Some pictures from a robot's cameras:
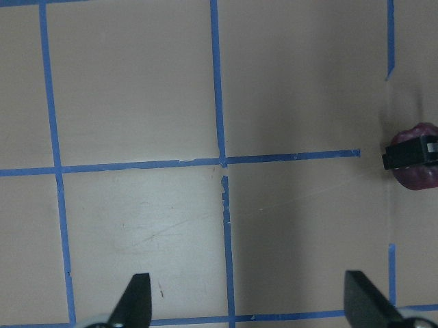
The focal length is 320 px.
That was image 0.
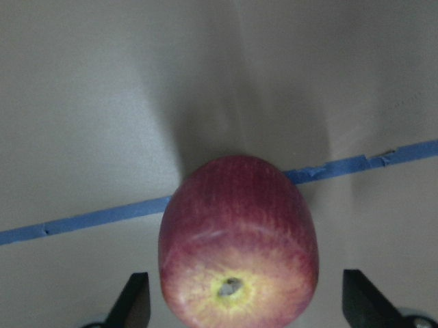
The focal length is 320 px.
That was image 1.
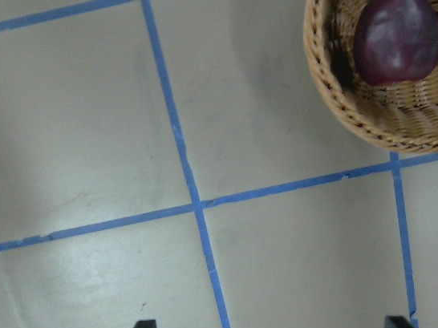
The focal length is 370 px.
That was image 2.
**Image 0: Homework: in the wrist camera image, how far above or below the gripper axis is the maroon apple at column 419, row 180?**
up: 12 millimeters

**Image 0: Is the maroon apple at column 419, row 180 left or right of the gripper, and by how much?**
right: 234 millimeters

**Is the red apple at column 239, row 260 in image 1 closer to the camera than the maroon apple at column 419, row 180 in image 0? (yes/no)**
yes

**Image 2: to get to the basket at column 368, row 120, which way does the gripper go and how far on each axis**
right: 111 millimeters, up: 104 millimeters, forward: 213 millimeters

